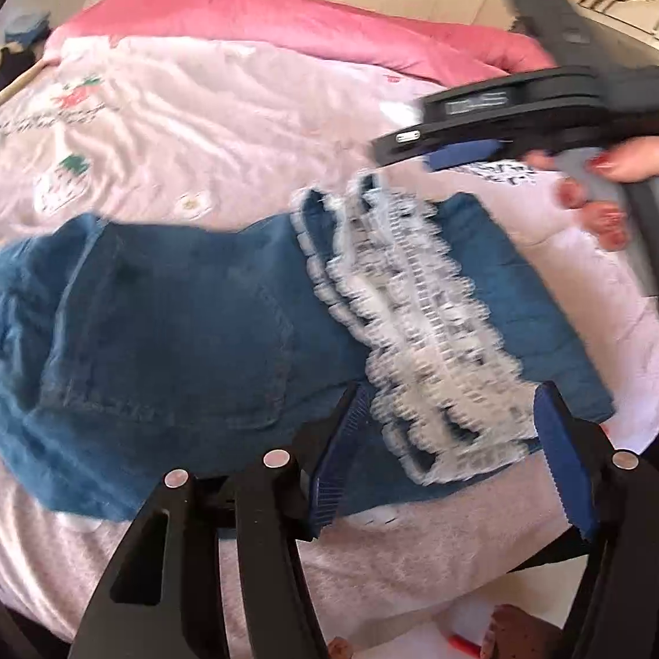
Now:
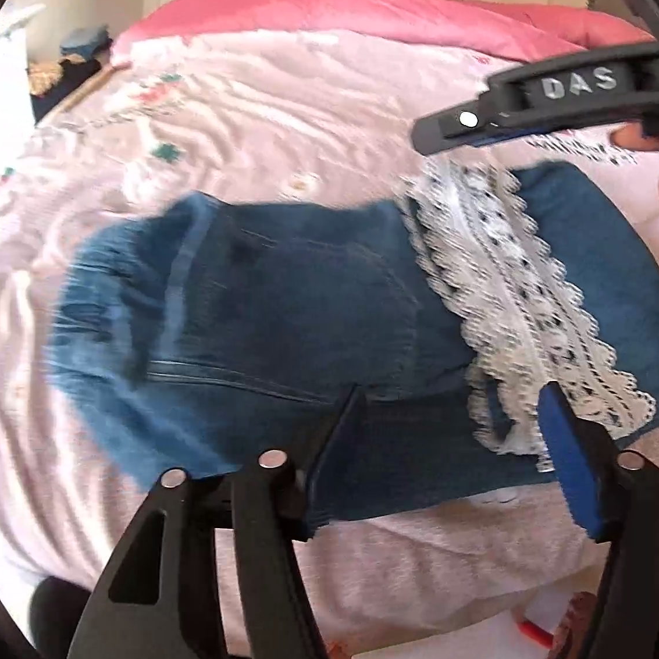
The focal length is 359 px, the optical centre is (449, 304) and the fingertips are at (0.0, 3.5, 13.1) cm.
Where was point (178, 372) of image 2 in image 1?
[61, 396]
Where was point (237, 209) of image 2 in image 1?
[125, 228]
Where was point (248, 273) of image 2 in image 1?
[132, 295]
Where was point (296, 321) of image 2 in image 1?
[176, 344]
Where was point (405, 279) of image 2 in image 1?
[283, 301]
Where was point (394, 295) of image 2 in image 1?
[271, 317]
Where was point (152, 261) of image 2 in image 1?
[46, 280]
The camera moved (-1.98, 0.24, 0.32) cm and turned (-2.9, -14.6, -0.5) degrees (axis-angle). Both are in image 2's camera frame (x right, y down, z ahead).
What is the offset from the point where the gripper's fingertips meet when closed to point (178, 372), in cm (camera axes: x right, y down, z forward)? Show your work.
Match in image 1: (61, 396)
Lens distortion: too large to triangulate
Depth ~ 9.8 cm
Right of the camera ~ -9.5 cm
Down from the camera ~ 2.4 cm
Offset = (right, down, depth) - fingertips = (-9.5, 2.4, 9.8) - (0.0, 3.5, 13.1) = (-9.5, -1.1, -3.3) cm
Would closing now pinch that exact spot? no
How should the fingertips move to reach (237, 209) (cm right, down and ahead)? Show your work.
Match in image 1: (125, 228)
Lens distortion: too large to triangulate
Depth ~ 16.2 cm
Right of the camera ~ -11.3 cm
Down from the camera ~ -5.1 cm
Offset = (right, down, depth) - fingertips = (-11.3, -5.1, 16.2) - (0.0, 3.5, 13.1) = (-11.3, -8.6, 3.1) cm
Would closing now pinch that exact spot? no
